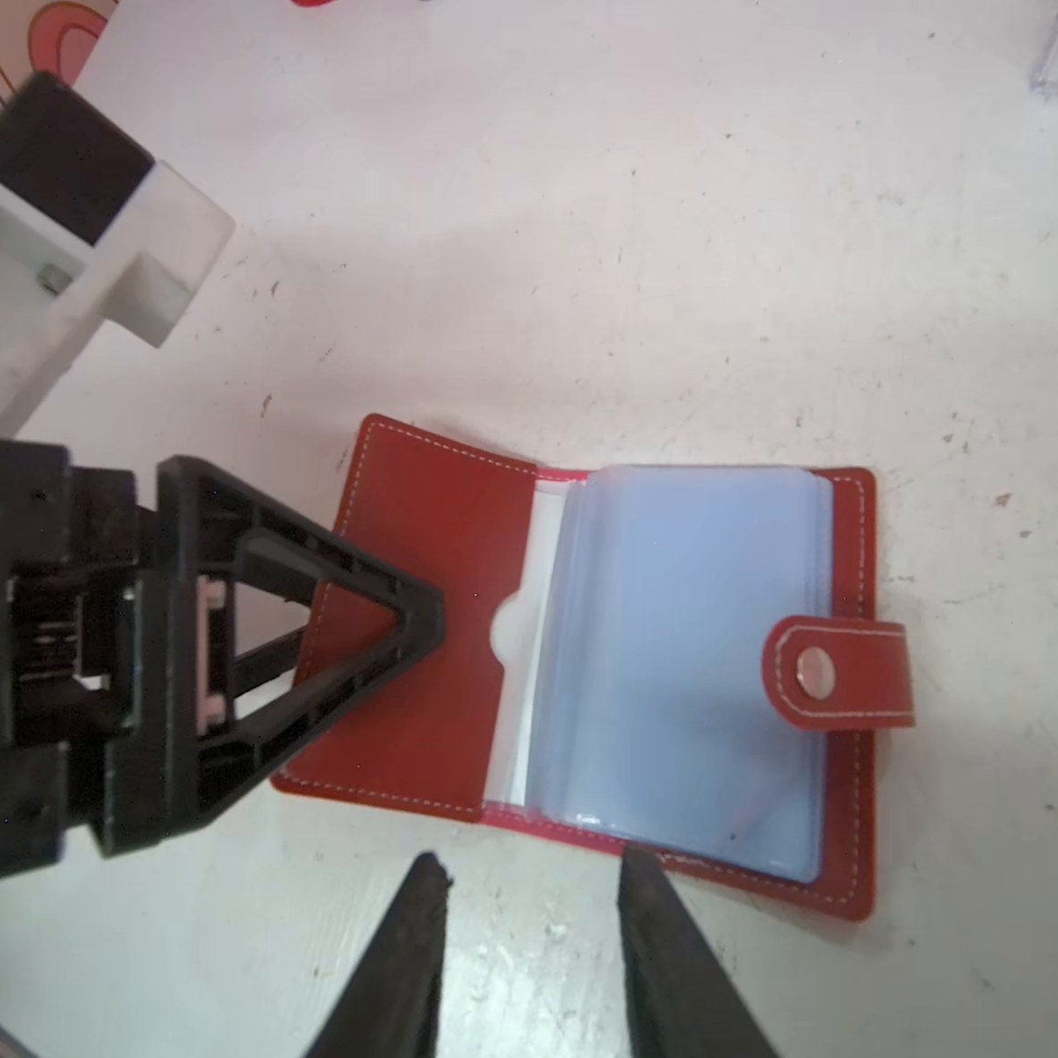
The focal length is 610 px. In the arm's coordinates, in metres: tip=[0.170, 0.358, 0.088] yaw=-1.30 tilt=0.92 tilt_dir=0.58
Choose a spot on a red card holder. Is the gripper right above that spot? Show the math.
Red card holder: pixel (434, 524)
Where the gripper would land: (627, 852)
Offset right in the picture: about -0.048 m
Offset up in the picture: about 0.087 m
Picture right, in the arm's axes = (cos(yaw), sin(yaw)) = (cos(-1.30), sin(-1.30)) = (0.267, -0.964)
Picture up, in the arm's axes = (-sin(yaw), cos(yaw)) = (0.964, 0.267)
Move = offset right * picture right + offset up * picture up = -0.048 * (0.267, -0.964) + 0.087 * (0.964, 0.267) = (0.071, 0.070) m
Goal = tip + move = (0.170, 0.358) + (0.071, 0.070) = (0.241, 0.428) m
Distance to move = sqrt(0.071^2 + 0.070^2) = 0.100 m
Lined up (within 0.02 m)? 0.100 >= 0.02, so no
